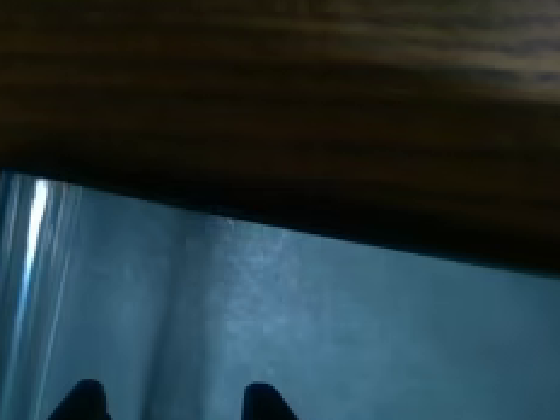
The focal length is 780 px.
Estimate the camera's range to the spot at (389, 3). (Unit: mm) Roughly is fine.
Maybe 156 millimetres.

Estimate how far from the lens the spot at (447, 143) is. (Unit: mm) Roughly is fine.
I'd estimate 166 millimetres.

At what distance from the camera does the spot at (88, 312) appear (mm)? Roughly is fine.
169 millimetres or so.

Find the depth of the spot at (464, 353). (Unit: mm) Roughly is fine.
About 177 millimetres from the camera.

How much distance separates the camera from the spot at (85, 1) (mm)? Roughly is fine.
That's 152 millimetres.

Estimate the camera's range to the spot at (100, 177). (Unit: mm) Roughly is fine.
Maybe 160 millimetres.

